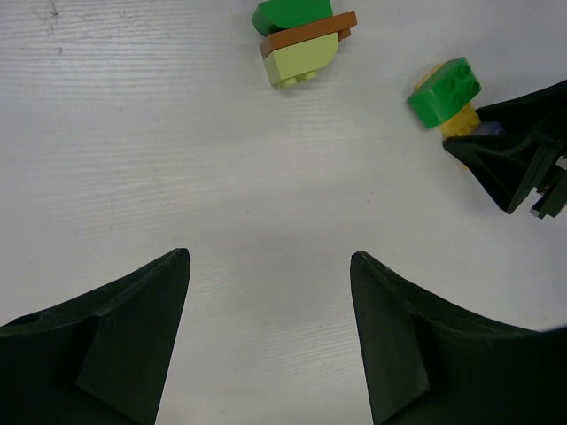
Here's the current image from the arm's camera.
If this picture were rotated 180 degrees, would the green brick at (452, 88) end up to the left or right of the yellow brick at (294, 64)?
Options: right | left
Answer: left
Shove the yellow brick at (294, 64) toward the green brick at (452, 88): does it go right or left in this picture?
Options: right | left
Answer: right
